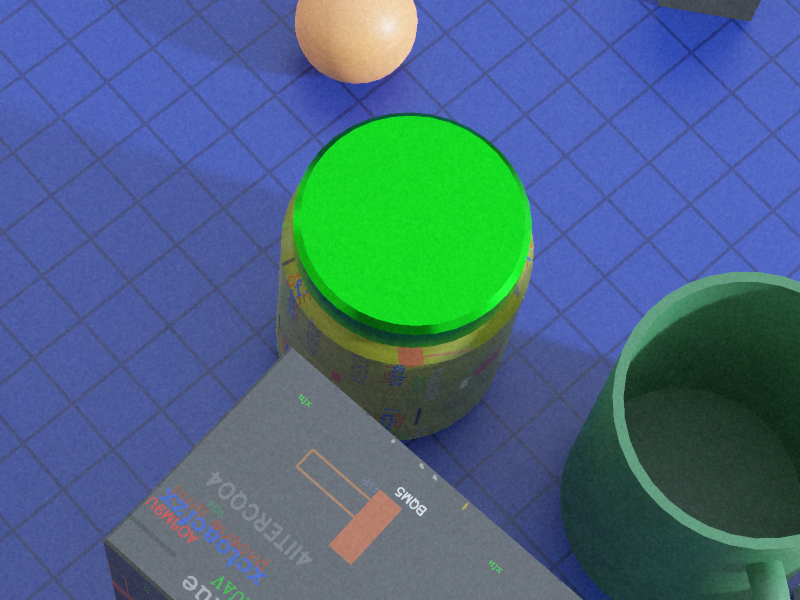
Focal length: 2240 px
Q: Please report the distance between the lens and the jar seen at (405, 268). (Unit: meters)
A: Approximately 0.613 metres.
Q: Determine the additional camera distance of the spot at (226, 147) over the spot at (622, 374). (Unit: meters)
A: Approximately 0.125 metres.
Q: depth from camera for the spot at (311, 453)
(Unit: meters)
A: Approximately 0.523 metres.
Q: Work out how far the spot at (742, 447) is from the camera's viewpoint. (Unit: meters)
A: Approximately 0.705 metres.
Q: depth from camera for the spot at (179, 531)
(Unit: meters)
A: Approximately 0.515 metres.
